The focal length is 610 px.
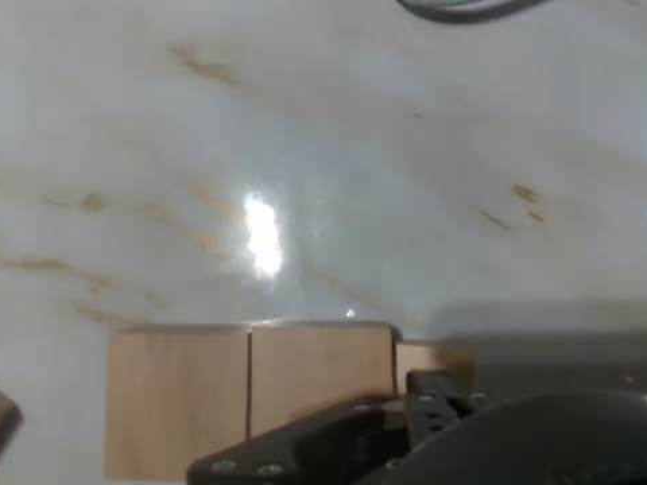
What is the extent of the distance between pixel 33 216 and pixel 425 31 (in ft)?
0.617

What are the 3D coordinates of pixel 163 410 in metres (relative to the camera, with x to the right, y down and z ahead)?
(-0.055, 0.057, 0.209)

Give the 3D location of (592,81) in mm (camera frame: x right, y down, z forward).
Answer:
(114, -69, 261)

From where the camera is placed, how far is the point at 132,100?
26.8 centimetres

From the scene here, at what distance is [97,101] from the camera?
269 millimetres

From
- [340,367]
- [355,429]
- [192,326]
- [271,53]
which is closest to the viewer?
[355,429]

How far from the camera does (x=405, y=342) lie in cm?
23.7

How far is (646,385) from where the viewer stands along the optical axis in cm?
24.9

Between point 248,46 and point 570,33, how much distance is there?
13.9 centimetres

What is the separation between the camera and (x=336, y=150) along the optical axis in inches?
10.34

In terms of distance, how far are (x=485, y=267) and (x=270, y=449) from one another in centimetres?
16.1

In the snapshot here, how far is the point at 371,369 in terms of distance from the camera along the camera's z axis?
20.7 cm

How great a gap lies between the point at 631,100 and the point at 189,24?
193 millimetres

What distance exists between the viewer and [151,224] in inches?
10.37

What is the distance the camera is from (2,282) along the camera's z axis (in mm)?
264

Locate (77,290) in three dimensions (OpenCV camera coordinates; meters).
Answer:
(-0.105, 0.021, 0.262)

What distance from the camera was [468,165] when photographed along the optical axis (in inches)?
10.23

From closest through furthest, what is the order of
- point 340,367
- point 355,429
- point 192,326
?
point 355,429, point 340,367, point 192,326

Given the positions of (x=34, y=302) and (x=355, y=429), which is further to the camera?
(x=34, y=302)

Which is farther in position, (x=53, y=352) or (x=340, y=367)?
(x=53, y=352)

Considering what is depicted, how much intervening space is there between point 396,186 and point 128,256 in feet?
0.391

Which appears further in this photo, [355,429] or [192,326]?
[192,326]

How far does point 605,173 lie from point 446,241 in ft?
0.238
